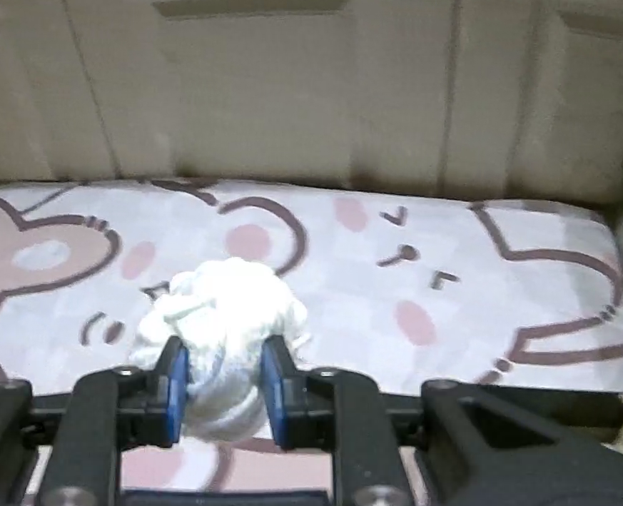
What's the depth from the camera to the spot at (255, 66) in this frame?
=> 42.5 cm
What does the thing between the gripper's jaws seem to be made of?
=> It seems to be made of soft white fabric or yarn.
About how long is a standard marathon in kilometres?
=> About 42 kilometres
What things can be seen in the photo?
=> A black gripper with blue pads, a bunched white soft item, a sheet printed with cartoon animals and a plain beige surface behind it.
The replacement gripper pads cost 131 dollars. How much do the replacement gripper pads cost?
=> The replacement gripper pads cost 131 dollars.
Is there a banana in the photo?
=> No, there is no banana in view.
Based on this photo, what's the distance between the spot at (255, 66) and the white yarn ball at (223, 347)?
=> 35.0 cm
